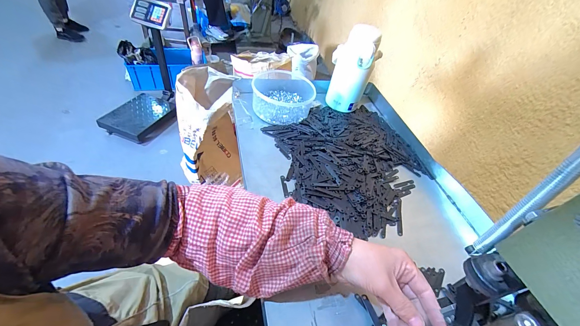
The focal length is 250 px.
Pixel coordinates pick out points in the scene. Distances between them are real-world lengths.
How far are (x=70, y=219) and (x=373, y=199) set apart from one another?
41.8 cm

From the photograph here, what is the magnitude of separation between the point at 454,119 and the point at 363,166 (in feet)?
3.547

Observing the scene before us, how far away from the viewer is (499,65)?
1071 millimetres

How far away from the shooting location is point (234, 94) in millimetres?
631

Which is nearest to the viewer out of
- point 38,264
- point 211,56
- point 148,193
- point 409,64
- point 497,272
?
point 497,272

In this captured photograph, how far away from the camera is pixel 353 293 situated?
0.342m

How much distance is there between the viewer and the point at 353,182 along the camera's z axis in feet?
1.508

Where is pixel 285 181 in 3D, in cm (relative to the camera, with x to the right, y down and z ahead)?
(-0.8, 3.5, 46.3)

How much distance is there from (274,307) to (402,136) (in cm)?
49.7

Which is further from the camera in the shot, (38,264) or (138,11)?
(138,11)

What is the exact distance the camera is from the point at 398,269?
0.285 m

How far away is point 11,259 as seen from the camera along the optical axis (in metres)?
0.175

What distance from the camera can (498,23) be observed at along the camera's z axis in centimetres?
106.7

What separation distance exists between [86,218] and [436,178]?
58.1 cm

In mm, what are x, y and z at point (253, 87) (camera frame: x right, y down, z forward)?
(-82, -173, 561)

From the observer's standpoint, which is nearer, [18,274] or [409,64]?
[18,274]

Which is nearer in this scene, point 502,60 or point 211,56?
point 502,60

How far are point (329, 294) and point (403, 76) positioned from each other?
1647 mm

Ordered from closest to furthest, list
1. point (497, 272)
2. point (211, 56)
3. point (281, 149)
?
point (497, 272)
point (281, 149)
point (211, 56)

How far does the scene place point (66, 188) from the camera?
0.217m

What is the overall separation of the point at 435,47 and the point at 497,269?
5.090ft

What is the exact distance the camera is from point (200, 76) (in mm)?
1213

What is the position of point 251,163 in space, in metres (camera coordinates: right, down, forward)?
(-0.075, 0.001, 0.481)
